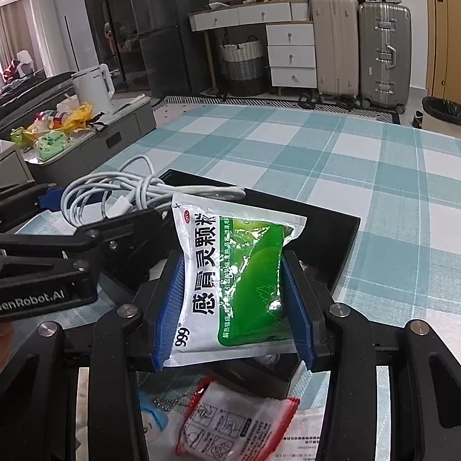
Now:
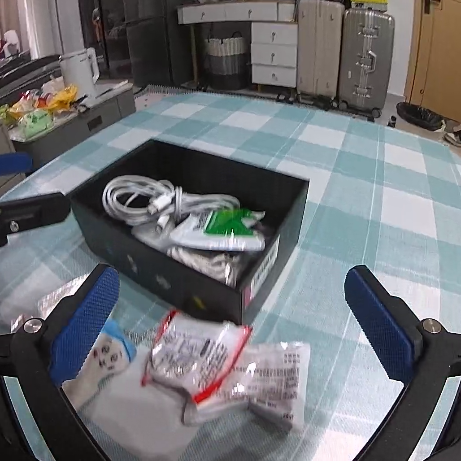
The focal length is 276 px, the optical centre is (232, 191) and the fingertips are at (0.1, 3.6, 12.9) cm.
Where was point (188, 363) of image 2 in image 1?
[227, 443]
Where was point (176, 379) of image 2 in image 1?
[214, 459]
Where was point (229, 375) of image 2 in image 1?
[273, 451]
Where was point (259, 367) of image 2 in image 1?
[305, 435]
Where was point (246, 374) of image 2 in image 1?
[290, 443]
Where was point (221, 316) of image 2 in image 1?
[264, 393]
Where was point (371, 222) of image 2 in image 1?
[420, 248]
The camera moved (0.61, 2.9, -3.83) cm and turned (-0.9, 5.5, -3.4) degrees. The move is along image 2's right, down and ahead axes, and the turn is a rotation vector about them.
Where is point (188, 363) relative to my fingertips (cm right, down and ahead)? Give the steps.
Same point in image 1: (227, 443)
Lens distortion: too large to triangulate
Depth by eye: about 14.0 cm
Right of the camera: about -2.7 cm
Down from the camera: about 10.2 cm
Offset = (right, down, depth) - fingertips = (-2.7, 10.2, 14.0) - (0.1, 3.6, 12.9) = (-2.8, 6.6, 1.1) cm
Would the fingertips close on that exact spot? no
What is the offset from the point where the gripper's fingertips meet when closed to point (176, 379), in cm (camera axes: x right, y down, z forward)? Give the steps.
Same point in image 1: (214, 459)
Lens distortion: too large to triangulate
Depth by eye: about 13.3 cm
Right of the camera: about -3.4 cm
Down from the camera: about 11.1 cm
Offset = (right, down, depth) - fingertips = (-3.4, 11.1, 13.3) - (0.1, 3.6, 12.9) = (-3.5, 7.5, 0.4) cm
Would the fingertips close on that exact spot? no
